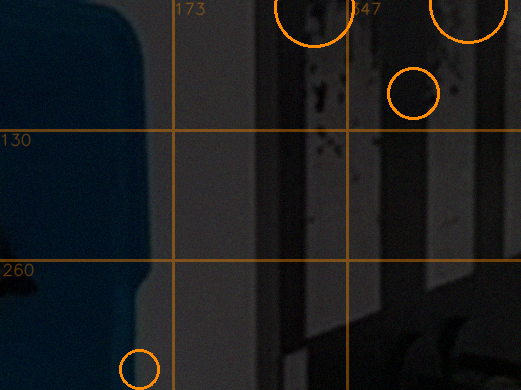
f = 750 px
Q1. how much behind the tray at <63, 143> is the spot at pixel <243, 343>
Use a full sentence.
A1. From the camera, the spot at pixel <243, 343> is more distant than the tray at <63, 143> by 0.6 ft.

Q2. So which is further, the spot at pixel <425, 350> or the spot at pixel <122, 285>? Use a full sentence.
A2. In terms of distance to the camera, between the spot at pixel <425, 350> and the spot at pixel <122, 285> the larger belongs to the spot at pixel <425, 350>.

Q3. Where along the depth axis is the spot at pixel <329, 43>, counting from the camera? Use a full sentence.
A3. The depth of the spot at pixel <329, 43> is 6.6 ft.

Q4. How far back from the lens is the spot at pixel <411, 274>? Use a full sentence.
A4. From where the picture was taken, the spot at pixel <411, 274> is about 8.2 ft away.

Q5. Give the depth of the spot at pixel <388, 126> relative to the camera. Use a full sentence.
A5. The distance from the camera to the spot at pixel <388, 126> is 7.6 ft.

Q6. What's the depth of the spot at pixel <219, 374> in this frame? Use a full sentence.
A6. From the lens, the spot at pixel <219, 374> is about 1.6 ft away.

